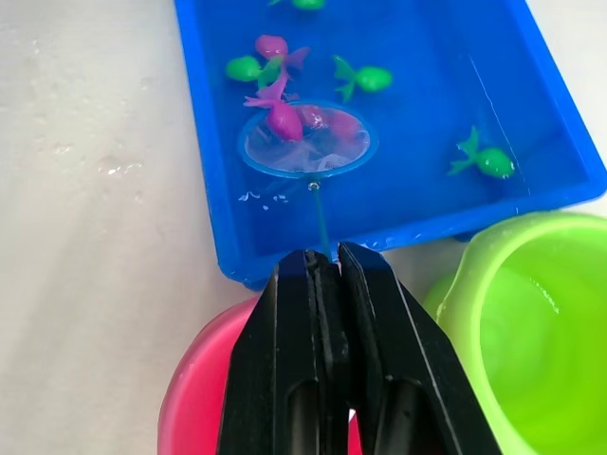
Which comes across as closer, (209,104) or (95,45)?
(209,104)

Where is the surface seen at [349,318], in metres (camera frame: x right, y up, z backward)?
(0.009, -0.018, -0.069)

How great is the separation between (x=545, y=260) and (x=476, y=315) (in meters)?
0.083

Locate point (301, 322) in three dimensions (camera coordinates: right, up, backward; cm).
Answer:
(0.0, -1.7, -6.3)

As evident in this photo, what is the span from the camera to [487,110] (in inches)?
9.87

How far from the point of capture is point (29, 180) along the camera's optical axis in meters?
0.253

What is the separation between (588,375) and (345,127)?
191 millimetres

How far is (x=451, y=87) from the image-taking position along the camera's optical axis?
263 millimetres

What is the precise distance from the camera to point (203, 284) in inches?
9.38

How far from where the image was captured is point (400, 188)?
9.34 inches

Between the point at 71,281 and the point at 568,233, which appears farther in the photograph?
the point at 71,281

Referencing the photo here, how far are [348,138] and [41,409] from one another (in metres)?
0.243

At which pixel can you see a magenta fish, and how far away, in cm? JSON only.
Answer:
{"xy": [280, 116], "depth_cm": 22.0}

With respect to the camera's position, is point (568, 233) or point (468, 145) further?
point (468, 145)

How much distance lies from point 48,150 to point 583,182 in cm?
33.8

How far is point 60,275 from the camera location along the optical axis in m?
0.239

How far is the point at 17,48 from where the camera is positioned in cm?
27.8

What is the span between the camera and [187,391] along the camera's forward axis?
5.79 inches
